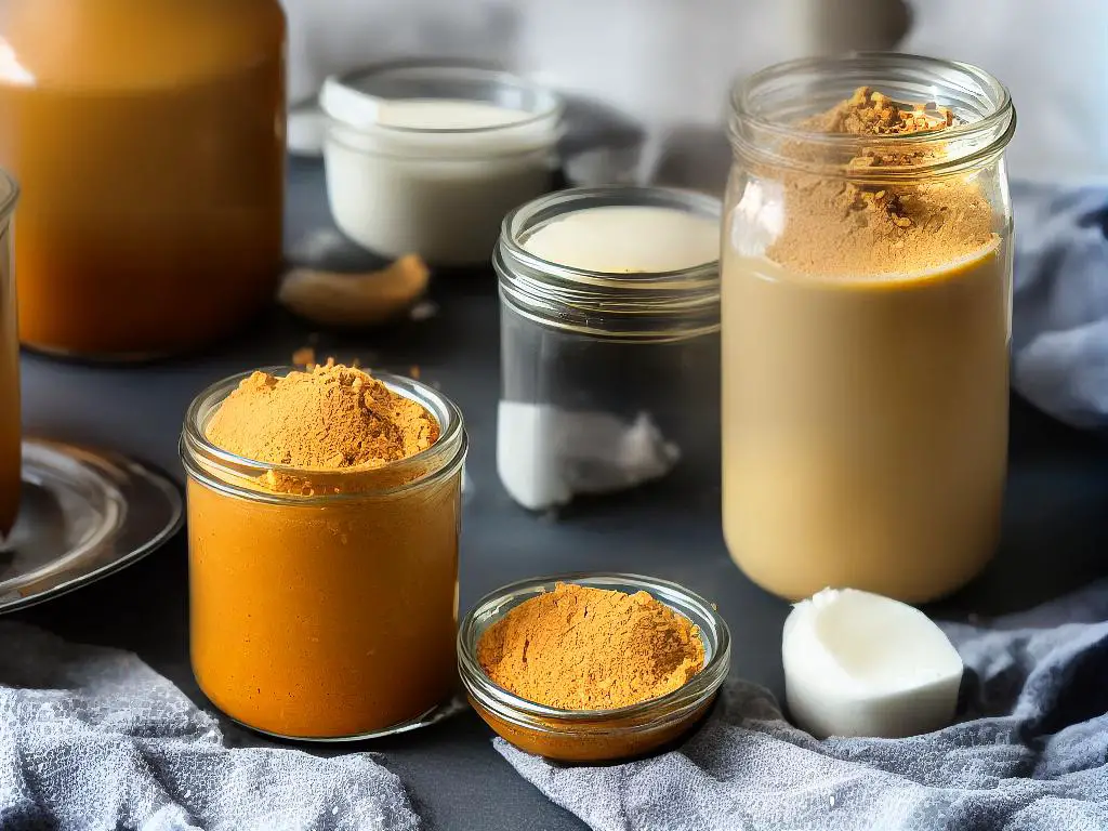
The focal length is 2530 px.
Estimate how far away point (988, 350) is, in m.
0.689
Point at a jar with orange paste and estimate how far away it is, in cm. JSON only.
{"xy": [324, 550], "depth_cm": 62.4}
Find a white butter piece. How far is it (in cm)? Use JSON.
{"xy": [868, 665], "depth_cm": 65.7}
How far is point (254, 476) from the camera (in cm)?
62.3
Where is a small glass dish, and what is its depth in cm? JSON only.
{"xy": [595, 723], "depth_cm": 62.2}
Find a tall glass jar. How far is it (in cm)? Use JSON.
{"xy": [868, 324], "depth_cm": 67.1}
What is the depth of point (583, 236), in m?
0.753
